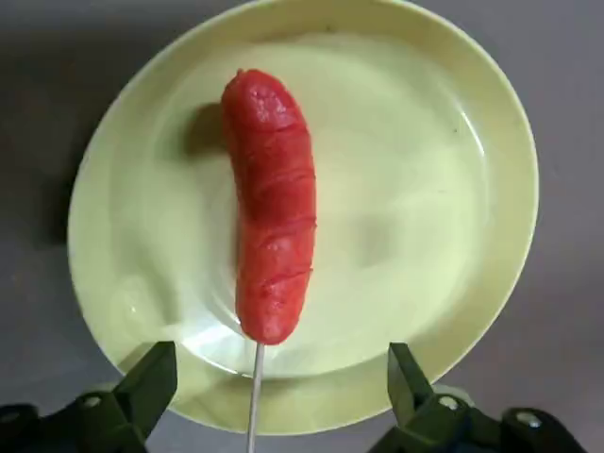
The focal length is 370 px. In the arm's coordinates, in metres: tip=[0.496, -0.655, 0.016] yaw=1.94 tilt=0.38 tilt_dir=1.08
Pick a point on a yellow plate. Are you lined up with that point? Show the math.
Yellow plate: at (396, 208)
Going straight down, the gripper lands at: (277, 325)
Offset right in the picture ~ 0.055 m
Offset up in the picture ~ 0.054 m
Picture right, in the arm's axes = (cos(yaw), sin(yaw)) = (cos(1.94), sin(1.94)) = (-0.361, 0.933)
Picture up, in the arm's axes = (-sin(yaw), cos(yaw)) = (-0.933, -0.361)
Move = offset right * picture right + offset up * picture up = 0.055 * (-0.361, 0.933) + 0.054 * (-0.933, -0.361) = (-0.070, 0.032) m
Target = tip + move = (0.496, -0.655) + (-0.070, 0.032) = (0.426, -0.623) m
Distance to move = sqrt((-0.070)**2 + 0.032**2) = 0.077 m
Lined up (within 0.02 m)? 0.077 >= 0.02, so no
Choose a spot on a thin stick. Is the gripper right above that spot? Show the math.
Thin stick: at (257, 396)
Going straight down, the gripper lands at: (277, 325)
Offset right in the picture ~ -0.013 m
Offset up in the picture ~ -0.019 m
Picture right, in the arm's axes = (cos(yaw), sin(yaw)) = (cos(1.94), sin(1.94)) = (-0.361, 0.933)
Picture up, in the arm's axes = (-sin(yaw), cos(yaw)) = (-0.933, -0.361)
Move = offset right * picture right + offset up * picture up = -0.013 * (-0.361, 0.933) + (-0.019) * (-0.933, -0.361) = (0.022, -0.005) m
Target = tip + move = (0.496, -0.655) + (0.022, -0.005) = (0.518, -0.660) m
Distance to move = sqrt(0.022**2 + (-0.005)**2) = 0.023 m
Lined up (within 0.02 m)? 0.023 >= 0.02, so no
